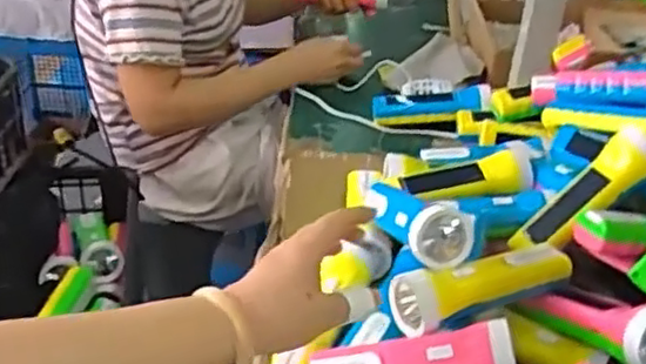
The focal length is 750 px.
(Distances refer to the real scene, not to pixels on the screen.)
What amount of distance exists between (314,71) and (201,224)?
320 mm

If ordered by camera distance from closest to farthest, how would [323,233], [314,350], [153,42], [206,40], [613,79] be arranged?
[323,233], [314,350], [613,79], [153,42], [206,40]

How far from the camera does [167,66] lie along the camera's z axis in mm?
995

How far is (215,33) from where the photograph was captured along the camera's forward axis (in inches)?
44.81

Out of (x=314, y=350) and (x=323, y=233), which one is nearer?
(x=323, y=233)

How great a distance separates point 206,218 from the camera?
4.062 feet

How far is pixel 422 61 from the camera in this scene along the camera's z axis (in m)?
1.131

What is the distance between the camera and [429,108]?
1.029 metres

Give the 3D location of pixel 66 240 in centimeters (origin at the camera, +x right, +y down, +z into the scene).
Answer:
(-37.0, 8.4, 108.6)

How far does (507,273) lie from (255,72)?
1.898 ft

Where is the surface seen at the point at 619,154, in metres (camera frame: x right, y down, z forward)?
(0.274, -0.026, 0.698)

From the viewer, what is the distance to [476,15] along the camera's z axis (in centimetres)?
131.1

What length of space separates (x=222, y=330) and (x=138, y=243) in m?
0.817

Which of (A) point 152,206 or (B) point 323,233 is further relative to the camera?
(A) point 152,206

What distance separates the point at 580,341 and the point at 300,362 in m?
0.235

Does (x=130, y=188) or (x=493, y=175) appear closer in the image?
(x=493, y=175)

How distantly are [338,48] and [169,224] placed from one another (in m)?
0.398

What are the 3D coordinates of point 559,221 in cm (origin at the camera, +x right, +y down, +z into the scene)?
(22.9, 3.8, 73.1)

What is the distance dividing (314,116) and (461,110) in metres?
0.198

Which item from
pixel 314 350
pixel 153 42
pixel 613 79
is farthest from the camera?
pixel 153 42

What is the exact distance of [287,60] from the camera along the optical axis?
3.725 ft

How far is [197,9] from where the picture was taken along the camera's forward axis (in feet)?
3.544

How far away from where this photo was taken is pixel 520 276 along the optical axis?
0.649 meters
